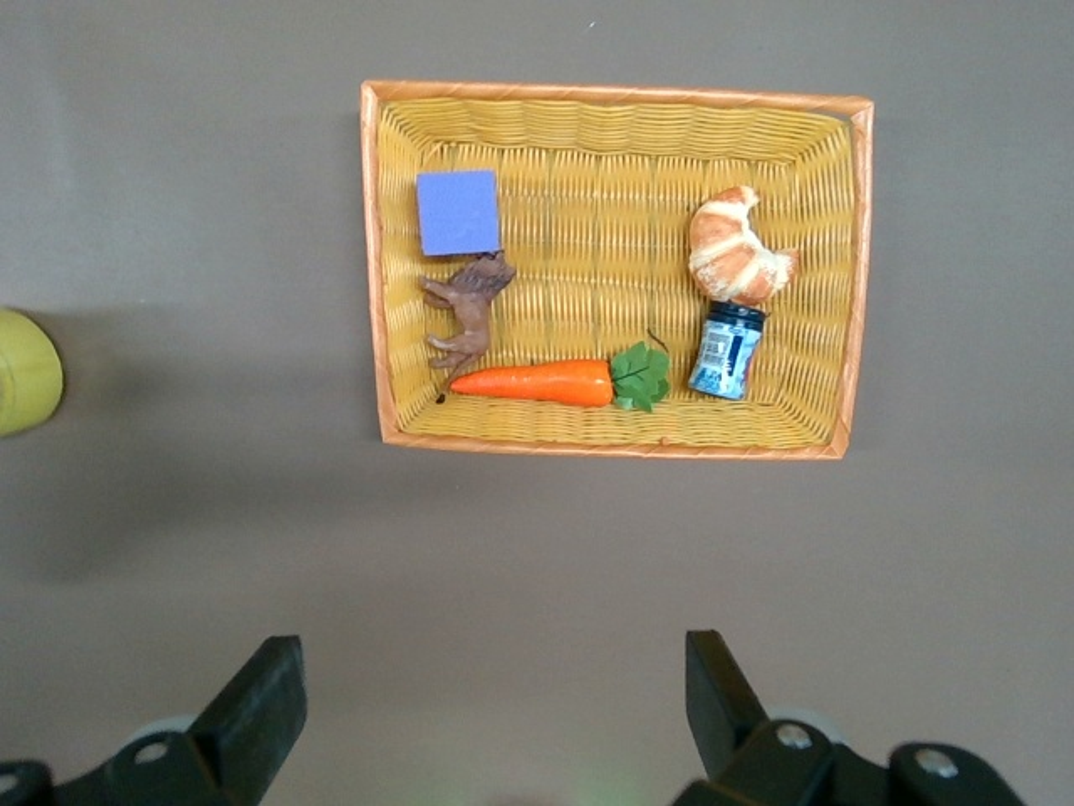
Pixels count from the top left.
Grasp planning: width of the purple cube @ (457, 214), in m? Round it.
0.06 metres
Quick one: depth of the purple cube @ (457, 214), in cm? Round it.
50 centimetres
